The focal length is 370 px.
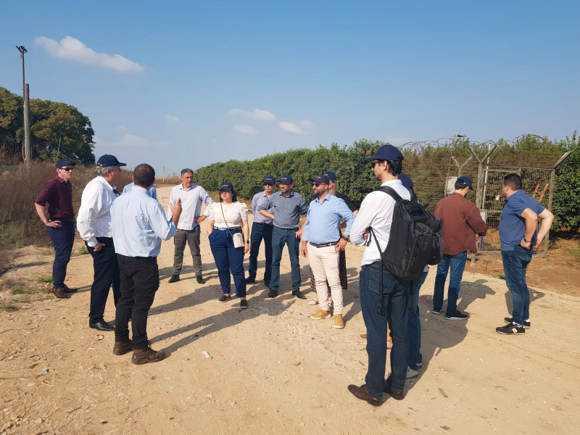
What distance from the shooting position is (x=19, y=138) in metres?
26.9

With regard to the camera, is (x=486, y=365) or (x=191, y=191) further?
(x=191, y=191)

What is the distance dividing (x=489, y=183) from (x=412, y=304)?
29.7ft

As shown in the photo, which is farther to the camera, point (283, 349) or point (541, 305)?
point (541, 305)

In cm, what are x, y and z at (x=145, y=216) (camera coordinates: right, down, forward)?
(-151, -1, 382)

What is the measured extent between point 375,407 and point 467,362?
1561 mm

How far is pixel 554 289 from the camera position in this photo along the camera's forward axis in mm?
7562

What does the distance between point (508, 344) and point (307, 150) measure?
1440cm

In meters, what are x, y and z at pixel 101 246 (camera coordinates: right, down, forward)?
(-2.36, 0.36, 4.59)

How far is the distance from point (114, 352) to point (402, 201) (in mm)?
3527

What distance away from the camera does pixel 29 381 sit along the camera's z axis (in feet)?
11.5

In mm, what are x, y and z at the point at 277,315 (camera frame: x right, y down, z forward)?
(-192, 1479, 5543)

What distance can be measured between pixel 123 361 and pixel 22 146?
29621mm

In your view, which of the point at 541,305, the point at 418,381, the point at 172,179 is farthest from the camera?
the point at 172,179

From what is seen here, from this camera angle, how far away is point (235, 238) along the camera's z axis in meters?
5.68

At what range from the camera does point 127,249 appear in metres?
3.85

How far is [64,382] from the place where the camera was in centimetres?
354

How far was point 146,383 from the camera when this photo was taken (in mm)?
3588

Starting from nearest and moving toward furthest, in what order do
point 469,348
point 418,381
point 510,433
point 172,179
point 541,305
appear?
point 510,433, point 418,381, point 469,348, point 541,305, point 172,179

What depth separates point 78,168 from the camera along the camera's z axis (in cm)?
1772

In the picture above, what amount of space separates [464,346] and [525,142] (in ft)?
36.9

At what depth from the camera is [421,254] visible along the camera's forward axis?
296 cm

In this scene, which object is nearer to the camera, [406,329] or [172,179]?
[406,329]
